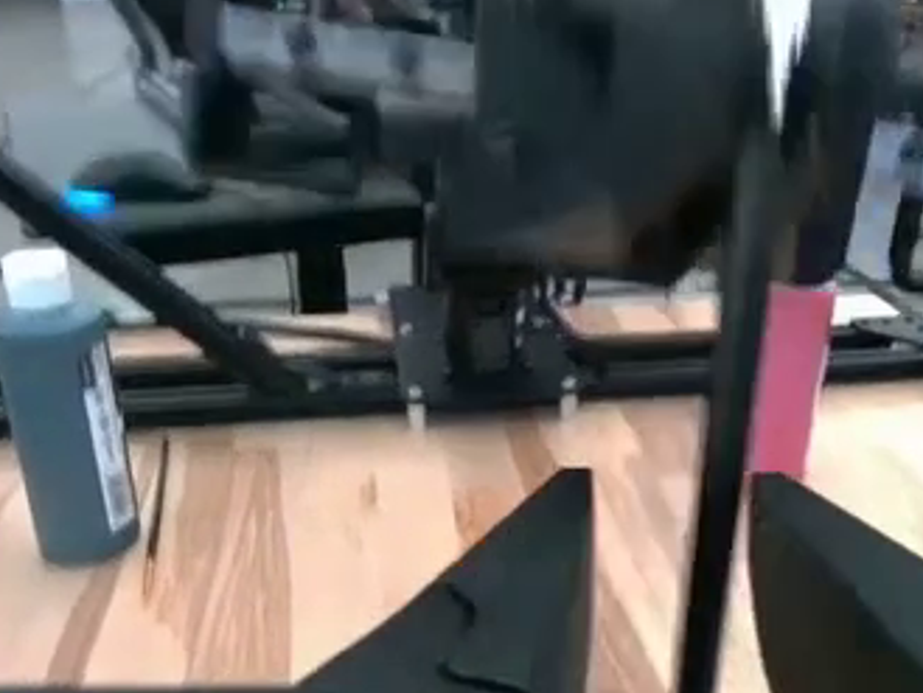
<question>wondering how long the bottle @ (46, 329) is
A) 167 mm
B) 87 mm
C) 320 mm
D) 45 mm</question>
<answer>A</answer>
